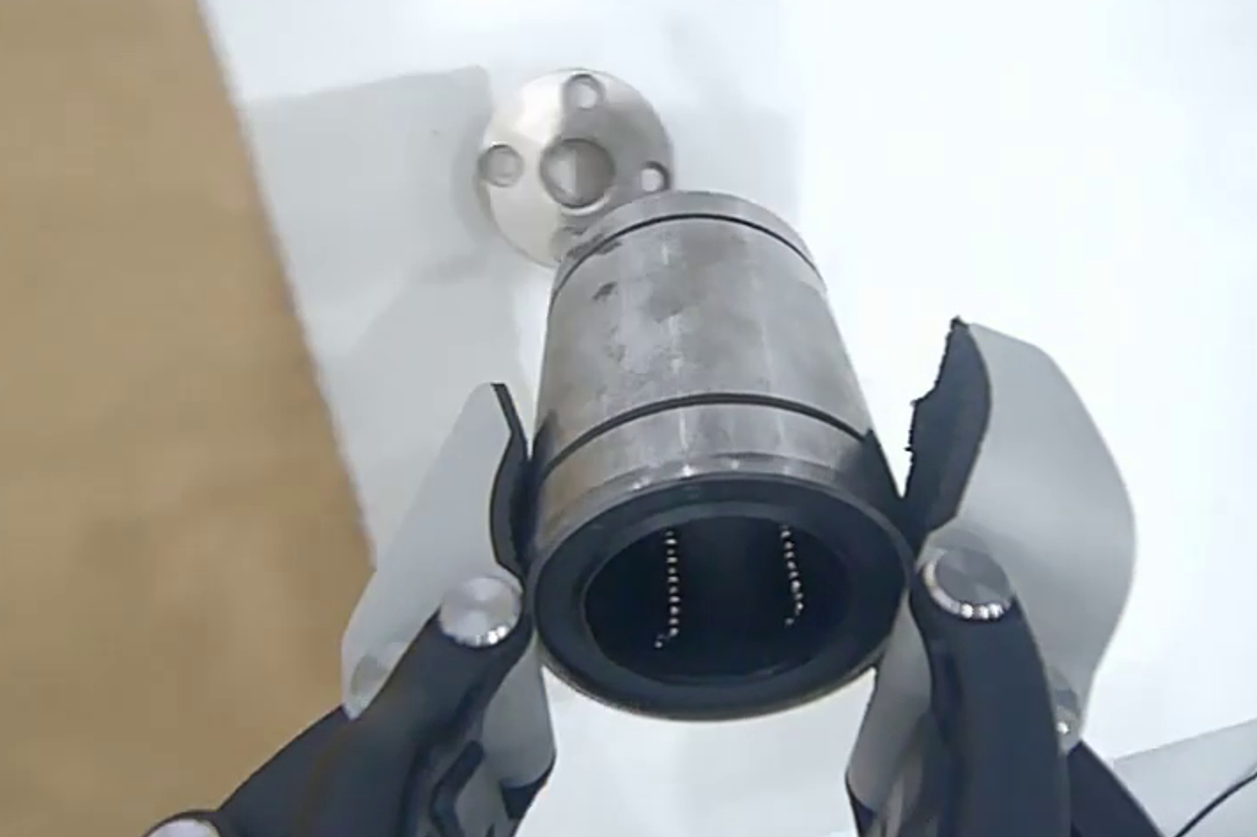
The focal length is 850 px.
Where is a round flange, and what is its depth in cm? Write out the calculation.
Position in the image: (579, 140)
Edge pixels: (486, 209), (647, 102)
Apparent size = sqrt((647 - 486)^2 + (209 - 102)^2) = 193 px
Actual size ≈ 5.5 cm
Depth = focal length * actual size / apparent size = 850 * 5.5 / 193 = 24.2 cm
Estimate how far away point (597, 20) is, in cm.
24.7
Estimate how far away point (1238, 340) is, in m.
0.288
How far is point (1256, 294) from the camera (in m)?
0.283
